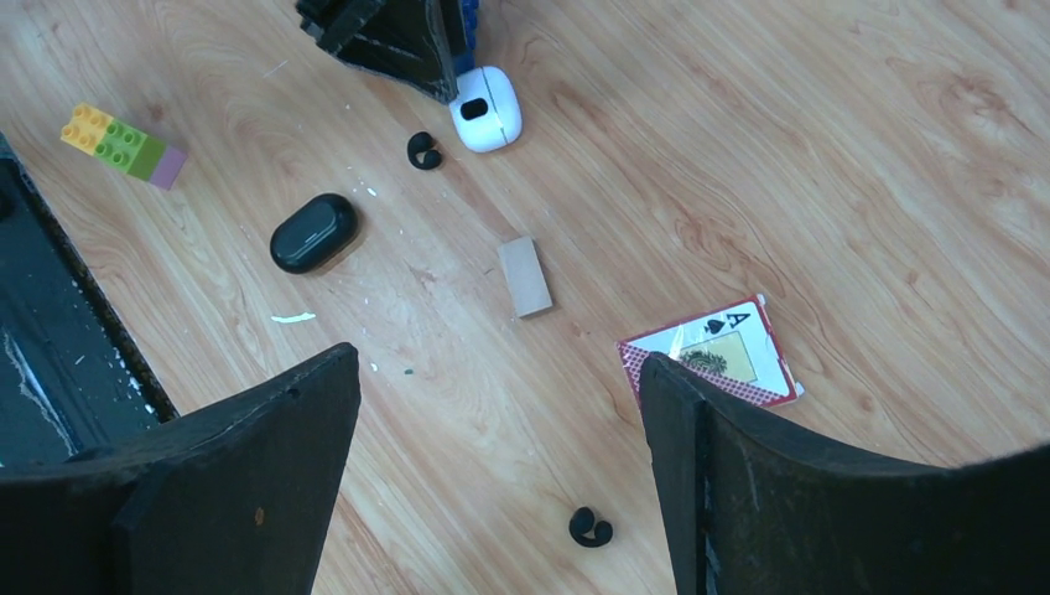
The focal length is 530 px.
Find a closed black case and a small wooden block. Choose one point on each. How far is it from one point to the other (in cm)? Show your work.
Closed black case: pixel (316, 231), depth: about 36.2 cm
Small wooden block: pixel (525, 277), depth: about 34.9 cm
Gap in the image plane: about 14.6 cm
Depth gap = 36.2 - 34.9 = 1.3 cm
Total distance = sqrt(gap in the image plane^2 + depth gap^2) = sqrt(14.6^2 + 1.3^2) = 14.7 cm
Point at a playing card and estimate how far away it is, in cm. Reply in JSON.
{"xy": [711, 357], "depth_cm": 31.9}
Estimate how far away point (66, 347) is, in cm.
40.2
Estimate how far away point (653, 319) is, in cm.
34.7
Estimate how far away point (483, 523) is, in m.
0.34
